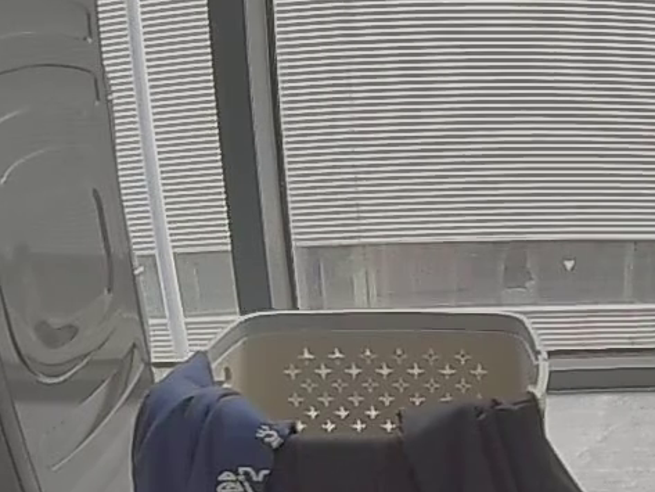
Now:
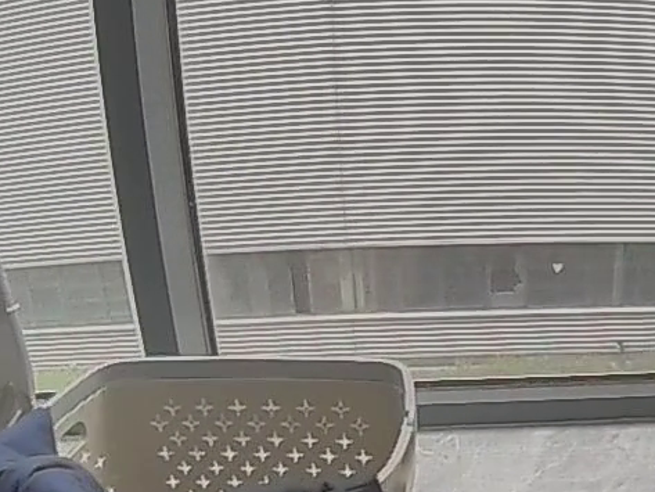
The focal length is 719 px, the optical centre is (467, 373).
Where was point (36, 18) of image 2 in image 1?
[138, 6]
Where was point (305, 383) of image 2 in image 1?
[425, 333]
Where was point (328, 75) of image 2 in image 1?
[414, 66]
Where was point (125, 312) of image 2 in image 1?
[213, 284]
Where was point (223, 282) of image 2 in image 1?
[308, 256]
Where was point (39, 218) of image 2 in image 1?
[133, 194]
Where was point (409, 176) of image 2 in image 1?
[485, 161]
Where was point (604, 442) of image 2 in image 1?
out of view
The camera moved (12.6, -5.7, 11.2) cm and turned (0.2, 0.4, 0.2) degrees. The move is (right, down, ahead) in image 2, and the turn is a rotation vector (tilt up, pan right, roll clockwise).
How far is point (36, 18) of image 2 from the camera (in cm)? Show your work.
In image 1: (138, 6)
Lens distortion: too large to triangulate
Depth: about 103.4 cm
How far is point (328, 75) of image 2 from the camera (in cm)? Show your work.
In image 1: (414, 66)
Lens distortion: too large to triangulate
Depth: about 114.1 cm
